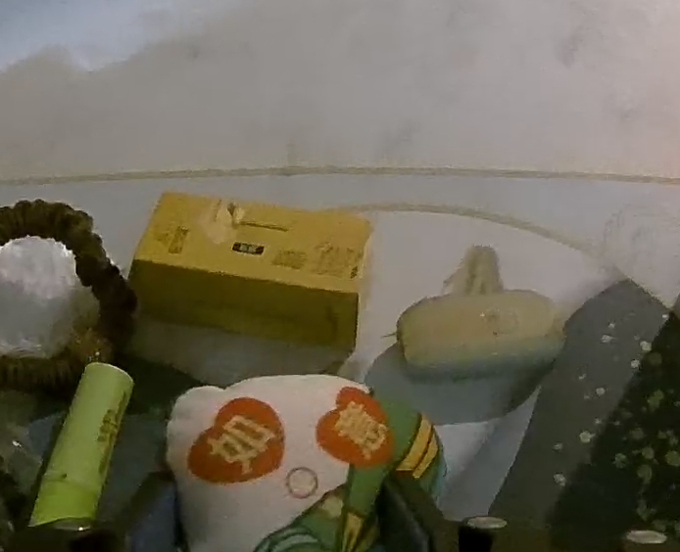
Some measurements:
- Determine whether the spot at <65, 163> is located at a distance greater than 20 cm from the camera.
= yes
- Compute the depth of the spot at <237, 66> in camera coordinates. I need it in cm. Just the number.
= 33.8
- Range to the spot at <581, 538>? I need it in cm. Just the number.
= 18.9
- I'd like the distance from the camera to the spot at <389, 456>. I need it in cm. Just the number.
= 13.2
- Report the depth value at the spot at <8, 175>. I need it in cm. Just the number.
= 29.5
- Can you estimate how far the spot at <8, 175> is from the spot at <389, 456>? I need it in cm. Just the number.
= 23.6
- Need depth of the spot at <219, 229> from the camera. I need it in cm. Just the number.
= 22.4
